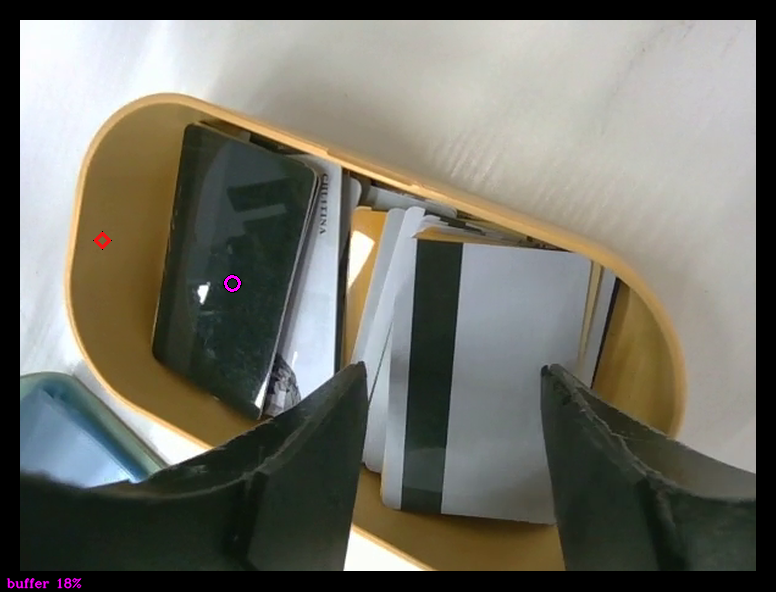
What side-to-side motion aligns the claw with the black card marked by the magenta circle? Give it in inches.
left 2.8

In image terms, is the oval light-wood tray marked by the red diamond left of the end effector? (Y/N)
Y

